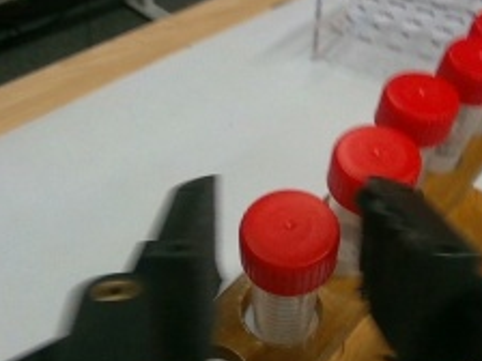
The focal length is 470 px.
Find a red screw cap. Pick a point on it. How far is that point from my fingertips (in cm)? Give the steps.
Where the fingertips would meet: pixel (290, 227), depth: about 11.2 cm
Red screw cap: pixel (375, 151), depth: about 9.4 cm
Ahead = object depth - fingertip depth = 9.4 - 11.2 = -1.8 cm
Right of the fingertips: about 1.5 cm
Down from the fingertips: about -1.6 cm
Total distance = sqrt(ahead^2 + right^2 + down^2) = sqrt((-1.8)^2 + 1.5^2 + (-1.6)^2) = 2.8 cm
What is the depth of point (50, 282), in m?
0.243
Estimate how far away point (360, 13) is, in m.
0.342
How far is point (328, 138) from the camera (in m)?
0.320
